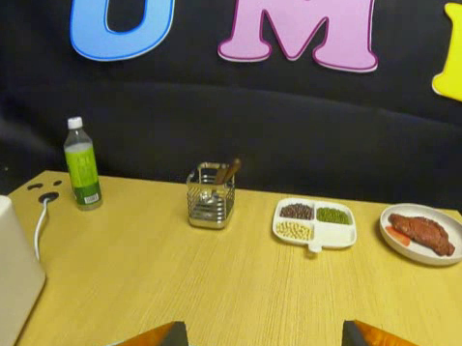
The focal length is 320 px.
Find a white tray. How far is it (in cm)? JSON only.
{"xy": [333, 234], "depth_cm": 55.5}
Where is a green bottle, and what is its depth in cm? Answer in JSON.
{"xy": [80, 155], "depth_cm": 55.2}
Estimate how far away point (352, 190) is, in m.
0.77
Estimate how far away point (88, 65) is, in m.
0.62
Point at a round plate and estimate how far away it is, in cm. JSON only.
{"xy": [415, 251], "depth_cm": 49.6}
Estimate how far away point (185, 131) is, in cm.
71.5
